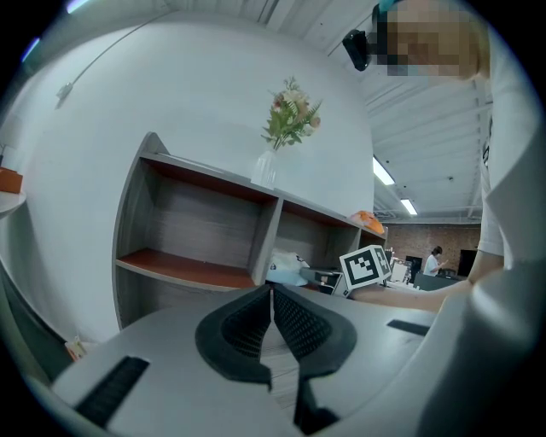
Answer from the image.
depth to the surface at (x=364, y=212) (cm) ... 47.4
farther target (the surface at (x=385, y=276), the surface at (x=235, y=271)) ... surface at (x=235, y=271)
shallower of the surface at (x=333, y=147) and the surface at (x=264, y=304) ... surface at (x=264, y=304)
sensor-to-surface at (x=387, y=180) distance (cm) ... 186.2
